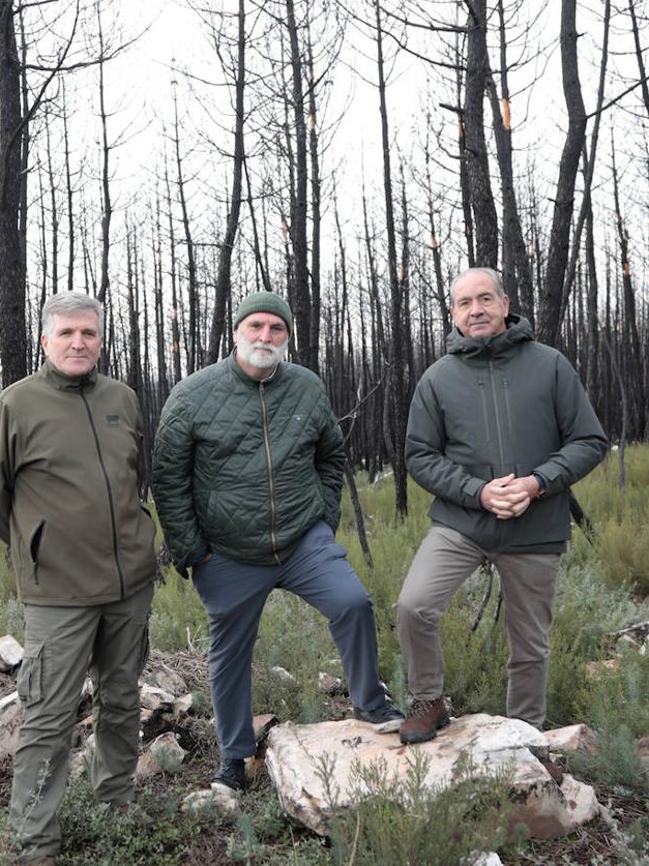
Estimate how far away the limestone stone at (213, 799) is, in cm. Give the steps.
Endpoints: (182, 799), (239, 804)
Physical span ≈ 22.2 cm
Span in pixels = √((239 - 182)² + (804 - 799)²) = 57 px
Focal length ≈ 780 px
Depth = focal length × physical span / span in pixels = 780 × 22.2 / 57 = 303.8 cm
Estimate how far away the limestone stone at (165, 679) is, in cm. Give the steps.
Endpoints: (151, 672), (188, 691)
Physical span ≈ 23.9 cm
Span in pixels = √((188 - 151)² + (691 - 672)²) = 42 px
Depth = focal length × physical span / span in pixels = 780 × 23.9 / 42 = 443.9 cm
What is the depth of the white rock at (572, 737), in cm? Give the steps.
Endpoints: (547, 744), (594, 734)
Physical span ≈ 19.8 cm
Span in pixels = √((594 - 547)² + (744 - 734)²) = 48 px
Depth = focal length × physical span / span in pixels = 780 × 19.8 / 48 = 321.8 cm
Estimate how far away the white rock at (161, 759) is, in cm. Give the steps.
Endpoints: (135, 776), (184, 750)
Physical span ≈ 25.3 cm
Span in pixels = √((184 - 135)² + (776 - 750)²) = 55 px
Depth = focal length × physical span / span in pixels = 780 × 25.3 / 55 = 358.8 cm
